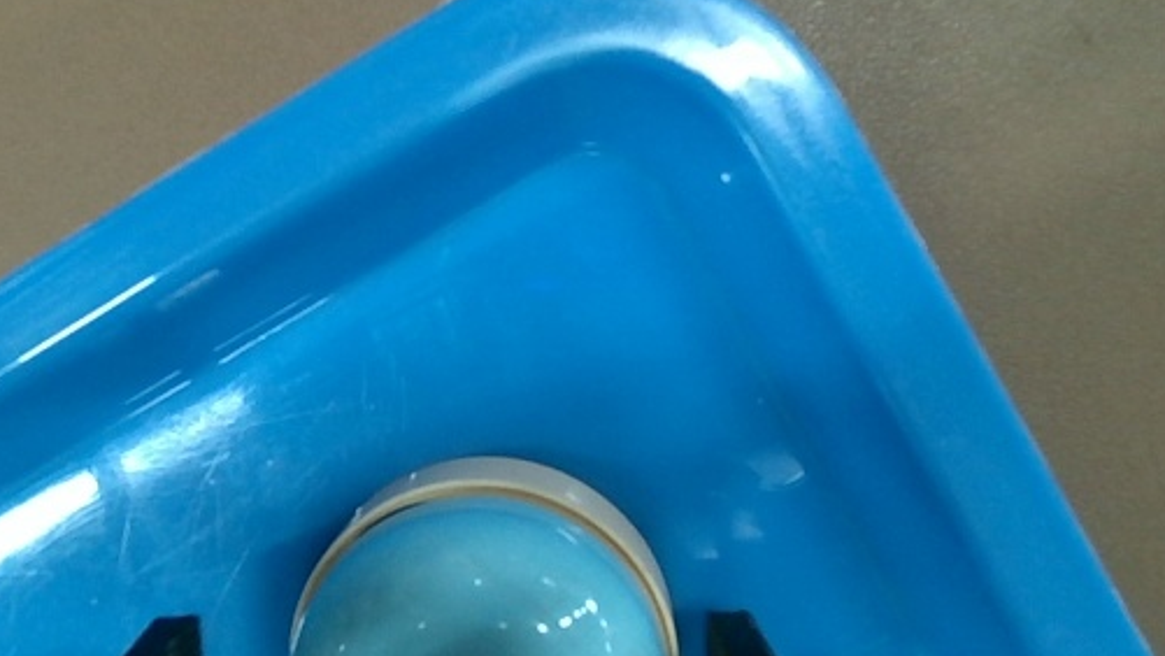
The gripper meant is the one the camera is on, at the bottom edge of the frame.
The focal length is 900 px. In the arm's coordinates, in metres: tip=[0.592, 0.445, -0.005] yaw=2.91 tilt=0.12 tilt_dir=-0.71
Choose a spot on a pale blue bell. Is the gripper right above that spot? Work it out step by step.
Pale blue bell: at (484, 652)
Where the gripper would land: (452, 633)
Error right in the picture ≈ 0.011 m
Error up in the picture ≈ 0.015 m (as if seen from straight overhead; perspective puts the point's pixel below the landing spot)
Picture right, in the arm's axes = (cos(yaw), sin(yaw)) = (cos(2.91), sin(2.91)) = (-0.973, 0.230)
Picture up, in the arm's axes = (-sin(yaw), cos(yaw)) = (-0.230, -0.973)
Move = error right × picture right + error up × picture up = 0.011 × (-0.973, 0.230) + 0.015 × (-0.230, -0.973) = (-0.014, -0.012) m
Target = tip + move = (0.592, 0.445) + (-0.014, -0.012) = (0.578, 0.433) m
Distance to move = √((-0.014)² + (-0.012)²) = 0.018 m
Lined up (within 0.02 m)? 0.018 < 0.02, so yes
